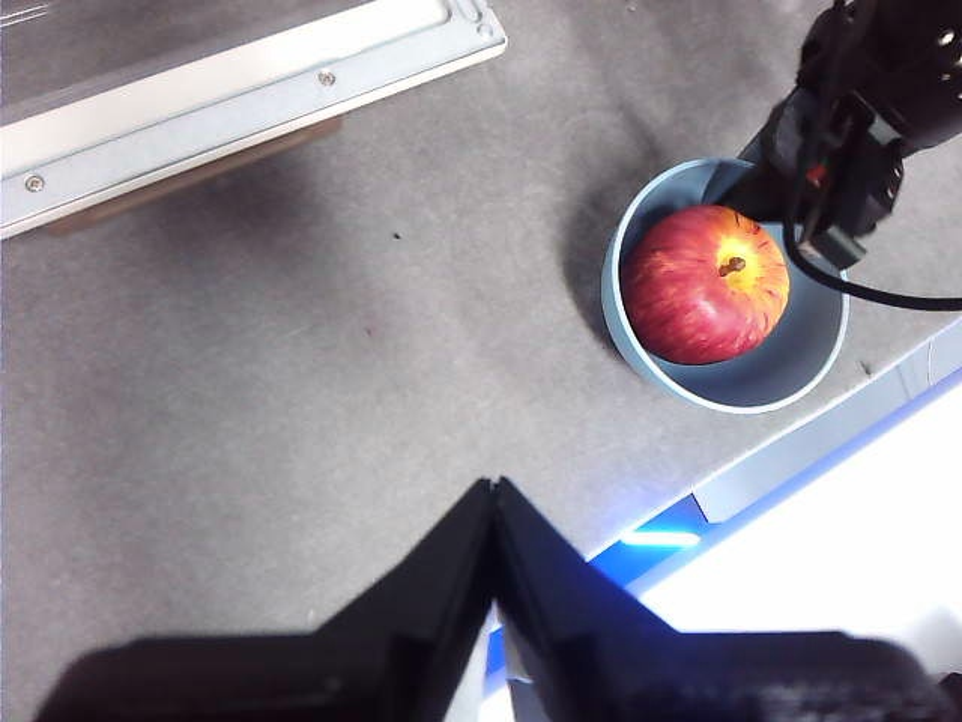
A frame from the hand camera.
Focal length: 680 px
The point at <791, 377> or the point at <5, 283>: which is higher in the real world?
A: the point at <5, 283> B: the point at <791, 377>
B
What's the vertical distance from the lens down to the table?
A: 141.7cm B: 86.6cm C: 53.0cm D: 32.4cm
D
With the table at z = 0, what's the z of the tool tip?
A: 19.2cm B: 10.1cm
A
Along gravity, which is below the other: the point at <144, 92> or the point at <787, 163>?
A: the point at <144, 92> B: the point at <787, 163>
A
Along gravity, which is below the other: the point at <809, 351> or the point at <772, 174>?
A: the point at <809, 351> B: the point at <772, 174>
A
